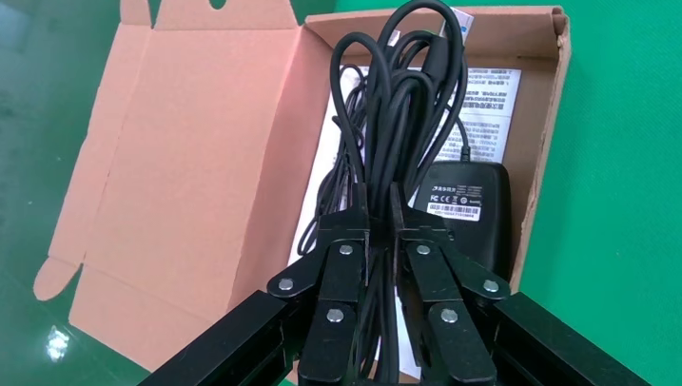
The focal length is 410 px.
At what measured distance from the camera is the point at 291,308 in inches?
3.93

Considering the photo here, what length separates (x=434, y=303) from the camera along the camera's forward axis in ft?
0.311

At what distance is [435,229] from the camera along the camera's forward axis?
0.428 feet

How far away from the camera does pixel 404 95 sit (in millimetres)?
144

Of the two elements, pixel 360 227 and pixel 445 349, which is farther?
pixel 360 227

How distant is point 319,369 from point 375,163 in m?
0.087

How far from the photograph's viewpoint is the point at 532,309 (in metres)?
0.096

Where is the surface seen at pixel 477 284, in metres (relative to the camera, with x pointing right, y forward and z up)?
(0.035, 0.105, -0.024)

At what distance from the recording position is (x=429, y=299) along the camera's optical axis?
96mm

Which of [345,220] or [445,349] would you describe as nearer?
[445,349]

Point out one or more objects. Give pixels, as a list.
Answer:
- mouse (469,208)

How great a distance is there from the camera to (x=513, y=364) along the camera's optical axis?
96 millimetres

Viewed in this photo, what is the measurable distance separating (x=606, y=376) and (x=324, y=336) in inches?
2.14

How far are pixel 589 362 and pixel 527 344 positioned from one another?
0.012 metres

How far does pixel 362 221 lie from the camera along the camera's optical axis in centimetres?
13.6

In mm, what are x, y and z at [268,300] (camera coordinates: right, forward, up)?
(-17, 99, -26)

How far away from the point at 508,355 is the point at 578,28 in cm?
22.7
